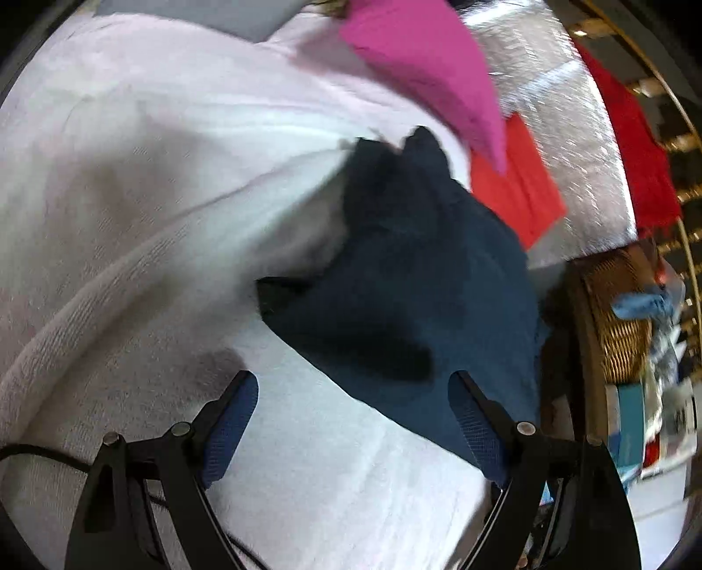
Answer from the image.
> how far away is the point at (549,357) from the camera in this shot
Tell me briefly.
Maybe 93.6 cm.
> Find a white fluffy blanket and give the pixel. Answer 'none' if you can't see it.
(153,197)
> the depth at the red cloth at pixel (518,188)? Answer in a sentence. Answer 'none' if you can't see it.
Its depth is about 62.5 cm.
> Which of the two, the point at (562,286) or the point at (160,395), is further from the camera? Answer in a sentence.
The farther one is the point at (562,286).
